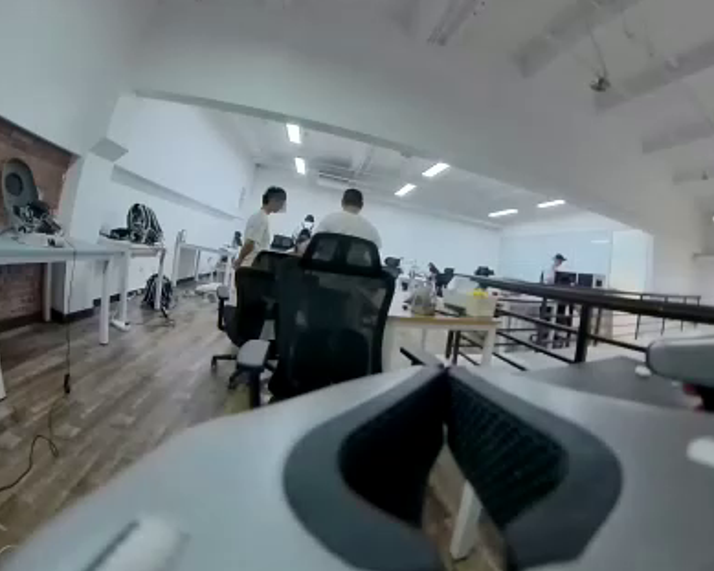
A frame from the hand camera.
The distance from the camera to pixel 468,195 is 5.32 meters.
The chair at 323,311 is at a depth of 1.23 meters.
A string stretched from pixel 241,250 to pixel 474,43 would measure 3.32 meters.
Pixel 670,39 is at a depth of 0.85 meters.
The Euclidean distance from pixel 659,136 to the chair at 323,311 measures 5.38 meters.
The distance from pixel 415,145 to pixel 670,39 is 3.06 meters.
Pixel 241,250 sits 2.63 meters from the camera.
